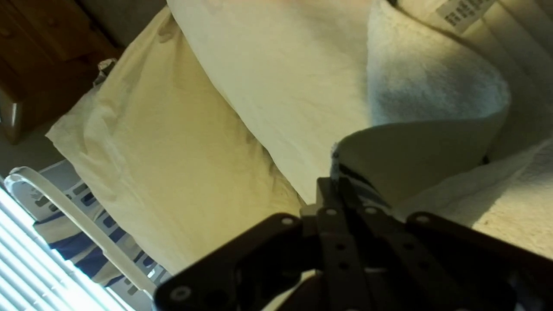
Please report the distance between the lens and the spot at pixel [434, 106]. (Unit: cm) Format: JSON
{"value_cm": 19.7}
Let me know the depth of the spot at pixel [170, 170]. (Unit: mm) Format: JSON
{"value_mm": 481}
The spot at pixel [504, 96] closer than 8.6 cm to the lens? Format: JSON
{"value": false}
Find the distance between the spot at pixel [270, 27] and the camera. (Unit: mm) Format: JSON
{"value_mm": 258}
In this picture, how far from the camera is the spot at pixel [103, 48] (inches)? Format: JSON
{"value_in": 68.0}
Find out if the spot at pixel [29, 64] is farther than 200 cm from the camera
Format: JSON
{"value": false}
